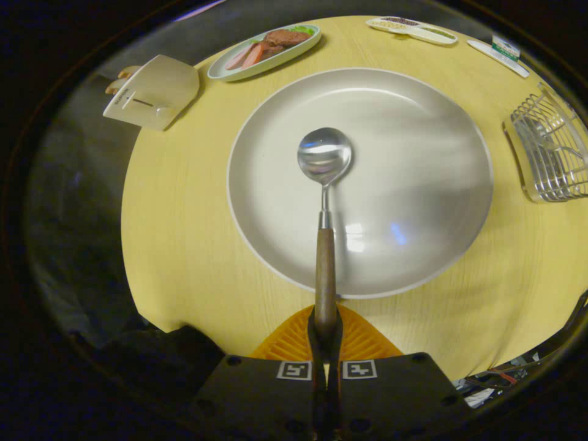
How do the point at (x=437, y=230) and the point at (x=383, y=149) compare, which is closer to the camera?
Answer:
The point at (x=437, y=230).
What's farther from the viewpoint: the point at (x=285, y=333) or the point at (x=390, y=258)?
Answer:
The point at (x=390, y=258).
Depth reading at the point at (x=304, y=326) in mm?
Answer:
Approx. 102 mm.
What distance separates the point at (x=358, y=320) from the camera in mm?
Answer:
Approx. 103 mm.
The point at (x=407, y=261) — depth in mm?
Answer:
Approx. 120 mm.
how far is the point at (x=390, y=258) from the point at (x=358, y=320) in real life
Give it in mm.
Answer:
Approx. 56 mm.
